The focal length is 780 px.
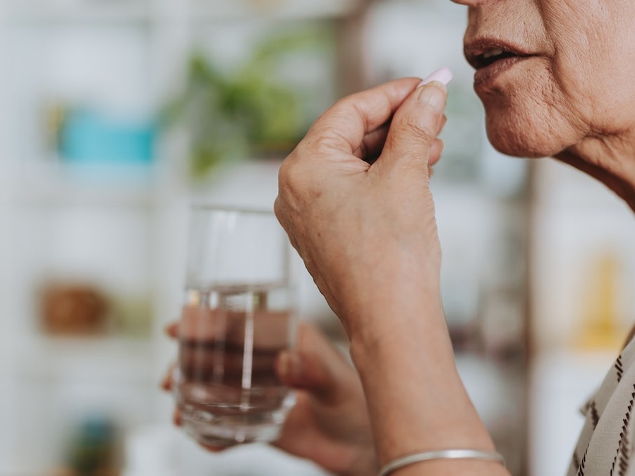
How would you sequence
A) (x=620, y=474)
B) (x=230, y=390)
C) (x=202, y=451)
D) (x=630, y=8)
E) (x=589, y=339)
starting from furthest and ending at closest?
(x=202, y=451)
(x=589, y=339)
(x=230, y=390)
(x=630, y=8)
(x=620, y=474)

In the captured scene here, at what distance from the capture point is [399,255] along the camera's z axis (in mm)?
577

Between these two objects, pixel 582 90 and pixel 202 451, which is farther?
pixel 202 451

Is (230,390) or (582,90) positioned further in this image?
(230,390)

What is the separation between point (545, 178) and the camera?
2144mm

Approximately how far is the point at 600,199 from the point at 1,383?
209cm

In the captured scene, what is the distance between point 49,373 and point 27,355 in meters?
0.10

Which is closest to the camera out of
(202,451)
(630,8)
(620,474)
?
(620,474)

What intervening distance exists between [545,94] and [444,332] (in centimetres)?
32

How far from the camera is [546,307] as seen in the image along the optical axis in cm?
217

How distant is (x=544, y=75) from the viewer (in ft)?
2.48

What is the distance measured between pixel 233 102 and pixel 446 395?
2000 mm

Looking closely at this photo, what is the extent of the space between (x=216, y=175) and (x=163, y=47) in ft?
1.51

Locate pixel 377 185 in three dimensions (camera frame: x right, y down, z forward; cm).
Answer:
(5, -4, 61)

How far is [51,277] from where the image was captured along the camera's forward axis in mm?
2851

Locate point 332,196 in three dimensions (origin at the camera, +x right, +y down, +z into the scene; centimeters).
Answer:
(1, -3, 63)

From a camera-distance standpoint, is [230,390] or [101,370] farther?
[101,370]

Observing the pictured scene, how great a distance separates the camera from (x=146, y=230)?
2.86 meters

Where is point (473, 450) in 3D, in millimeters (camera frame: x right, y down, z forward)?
(106, 145, 525)

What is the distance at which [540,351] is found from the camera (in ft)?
7.20

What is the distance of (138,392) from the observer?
2765 mm

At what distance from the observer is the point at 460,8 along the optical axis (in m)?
2.46

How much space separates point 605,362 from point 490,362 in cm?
33
